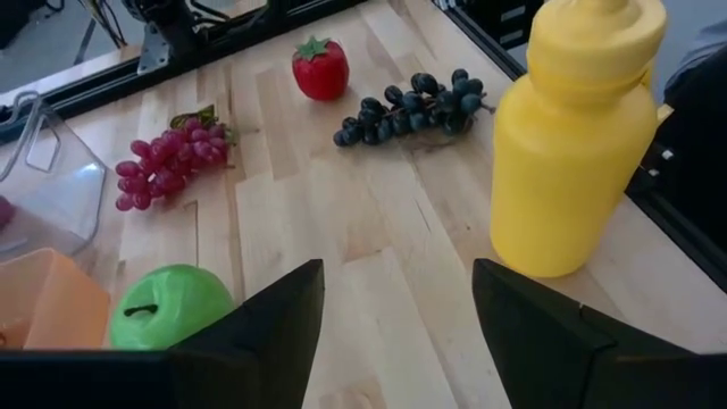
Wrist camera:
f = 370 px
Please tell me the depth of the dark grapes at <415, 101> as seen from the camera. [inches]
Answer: 14.0 inches.
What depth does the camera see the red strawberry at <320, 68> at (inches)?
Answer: The red strawberry at <320, 68> sits about 15.7 inches away.
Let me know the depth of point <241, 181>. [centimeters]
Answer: The camera is 39.8 centimeters from point <241, 181>.
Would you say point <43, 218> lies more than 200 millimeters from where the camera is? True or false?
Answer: true
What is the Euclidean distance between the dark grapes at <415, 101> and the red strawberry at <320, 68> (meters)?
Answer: Best guess: 0.117 meters.
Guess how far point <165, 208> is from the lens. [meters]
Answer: 0.400 meters.
